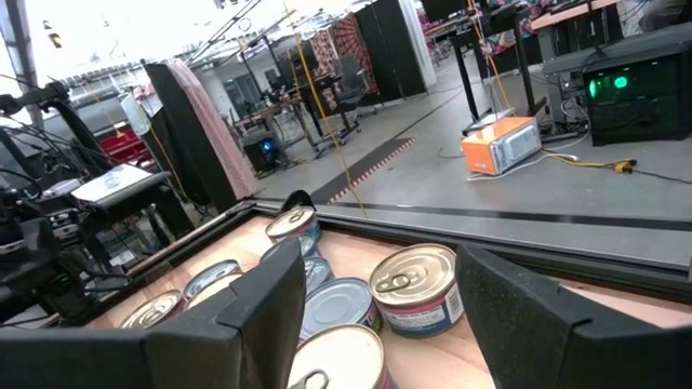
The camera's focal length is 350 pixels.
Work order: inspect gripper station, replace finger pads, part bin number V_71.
**what depth is the tins at (416, 286) at**
About 1.0ft.

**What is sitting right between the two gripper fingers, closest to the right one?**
It's a metal can with a gold pull-tab lid.

**Give me the range from the camera to point (47, 244).**
About 1.6ft.

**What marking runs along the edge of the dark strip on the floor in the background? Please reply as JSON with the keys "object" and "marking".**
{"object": "dark strip on the floor", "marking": "a row of red and white stripes along its edge"}

**Depth reading at point (340, 193)?**
About 10.9ft.

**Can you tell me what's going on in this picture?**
A dark two-fingered gripper is poised over a group of metal cans on a wooden surface, with a cluttered workshop or lab in the background.

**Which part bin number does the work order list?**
Bin number V_71

